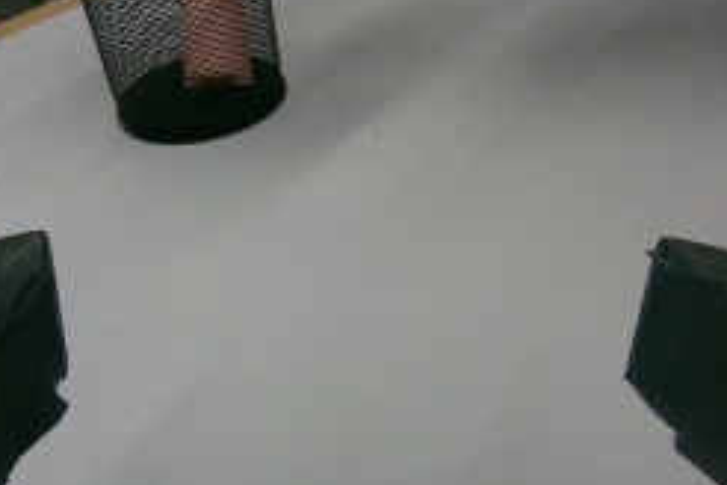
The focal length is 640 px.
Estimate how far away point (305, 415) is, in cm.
17.0
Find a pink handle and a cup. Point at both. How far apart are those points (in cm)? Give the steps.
Pink handle: pixel (211, 10), depth ≈ 27.4 cm
Cup: pixel (164, 36), depth ≈ 27.1 cm
Difference across the image ≈ 2.3 cm
Depth difference = 27.4 - 27.1 = 0.3 cm
Straight-line distance = √(difference across the image² + depth difference²) = √(2.3² + 0.3²) = 2.3 cm
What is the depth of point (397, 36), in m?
0.349
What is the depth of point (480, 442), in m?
0.157
